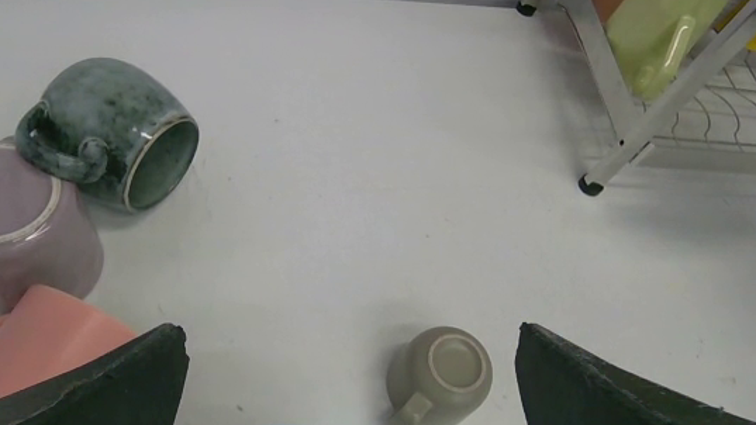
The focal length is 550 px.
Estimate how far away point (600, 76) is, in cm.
54.3
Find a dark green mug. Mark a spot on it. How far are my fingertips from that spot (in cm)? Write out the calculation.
Where the fingertips would meet: pixel (353, 332), depth ~ 14.9 cm
Dark green mug: pixel (111, 132), depth ~ 34.6 cm
Ahead = object depth - fingertip depth = 34.6 - 14.9 = 19.7 cm
Right of the fingertips ~ -15.2 cm
Down from the fingertips ~ -10.2 cm
Straight-line distance = sqrt(ahead**2 + right**2 + down**2) = sqrt(19.7**2 + (-15.2)**2 + (-10.2)**2) = 26.9 cm
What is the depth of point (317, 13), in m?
0.575
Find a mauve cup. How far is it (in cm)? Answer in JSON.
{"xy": [0, 213], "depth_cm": 30.7}
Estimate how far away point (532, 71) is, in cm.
60.3
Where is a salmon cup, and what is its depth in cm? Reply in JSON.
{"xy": [35, 345], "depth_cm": 28.3}
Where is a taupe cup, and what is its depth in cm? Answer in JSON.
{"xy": [441, 376], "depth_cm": 35.4}
